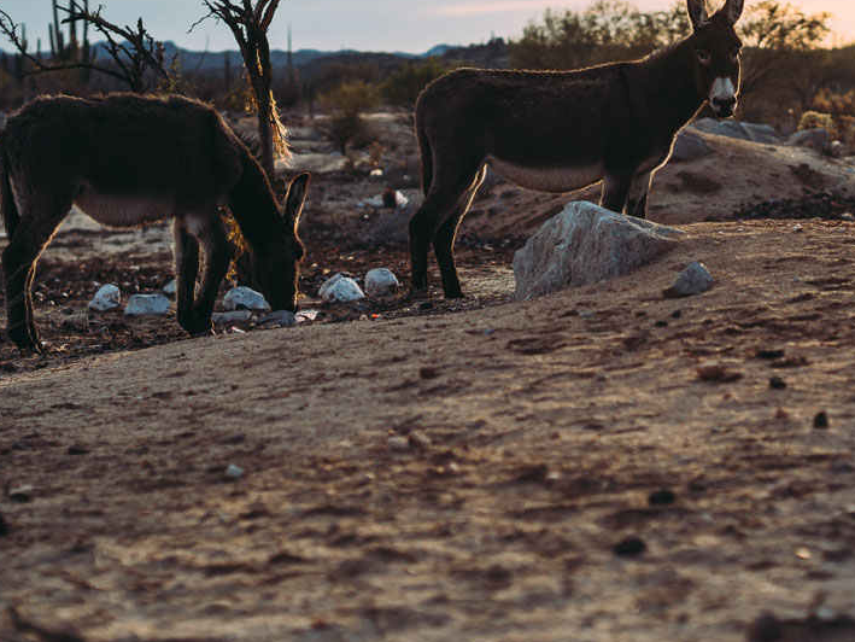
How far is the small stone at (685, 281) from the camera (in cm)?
660.2
